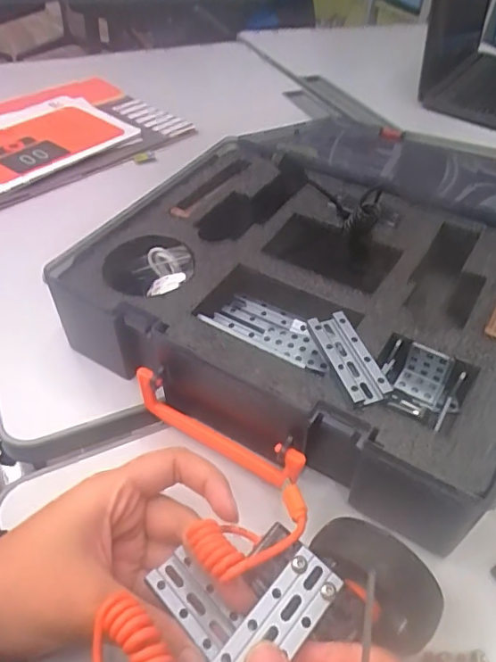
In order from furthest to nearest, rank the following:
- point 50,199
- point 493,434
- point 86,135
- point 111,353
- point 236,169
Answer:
point 86,135
point 50,199
point 236,169
point 111,353
point 493,434

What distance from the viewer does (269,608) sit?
0.716 feet

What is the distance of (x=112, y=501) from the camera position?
9.55 inches

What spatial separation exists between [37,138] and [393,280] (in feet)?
1.49

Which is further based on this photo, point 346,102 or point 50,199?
point 346,102

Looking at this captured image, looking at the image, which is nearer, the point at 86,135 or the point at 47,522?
the point at 47,522

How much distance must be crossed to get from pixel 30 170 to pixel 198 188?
8.48 inches

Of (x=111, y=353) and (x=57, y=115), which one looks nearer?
(x=111, y=353)

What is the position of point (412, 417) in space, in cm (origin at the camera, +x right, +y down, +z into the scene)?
(8.8, 4.7, 28.3)

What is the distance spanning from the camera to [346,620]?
0.744 feet

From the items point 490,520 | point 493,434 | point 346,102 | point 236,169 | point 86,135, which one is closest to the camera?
point 493,434

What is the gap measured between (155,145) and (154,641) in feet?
1.77

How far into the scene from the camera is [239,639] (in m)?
0.21

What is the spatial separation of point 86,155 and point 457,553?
52.5 cm

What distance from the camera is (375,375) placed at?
0.958 ft

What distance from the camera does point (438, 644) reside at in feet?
0.87

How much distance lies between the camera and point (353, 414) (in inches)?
11.01

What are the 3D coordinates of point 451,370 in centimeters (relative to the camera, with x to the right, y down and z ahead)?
(11.9, 2.3, 30.8)

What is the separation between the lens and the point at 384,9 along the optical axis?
8.087ft

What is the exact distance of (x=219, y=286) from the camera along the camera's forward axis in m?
0.35

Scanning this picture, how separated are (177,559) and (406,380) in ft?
0.55

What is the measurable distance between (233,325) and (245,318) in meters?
0.01

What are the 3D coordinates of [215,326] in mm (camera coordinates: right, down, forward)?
(-21, -3, 334)
